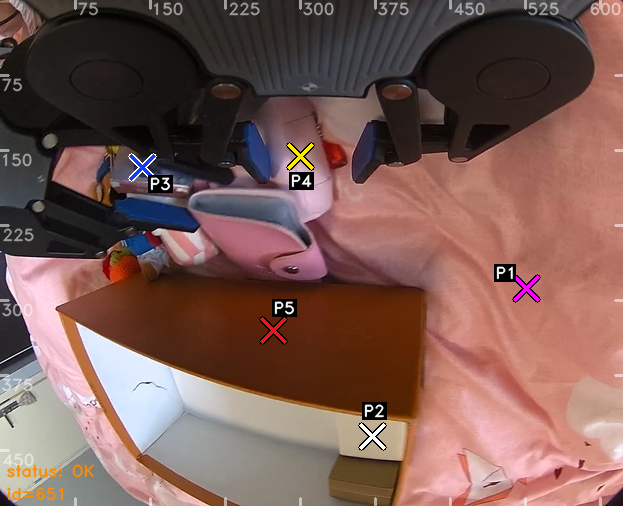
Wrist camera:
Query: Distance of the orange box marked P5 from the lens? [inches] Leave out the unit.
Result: 5.9
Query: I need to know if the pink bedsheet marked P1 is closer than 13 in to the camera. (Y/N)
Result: Y
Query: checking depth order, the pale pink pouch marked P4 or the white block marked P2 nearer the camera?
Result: pale pink pouch
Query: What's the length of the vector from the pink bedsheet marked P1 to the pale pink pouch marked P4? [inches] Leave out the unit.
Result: 6.1
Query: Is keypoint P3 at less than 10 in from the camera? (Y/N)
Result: Y
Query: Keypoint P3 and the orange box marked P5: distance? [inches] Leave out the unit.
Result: 5.1
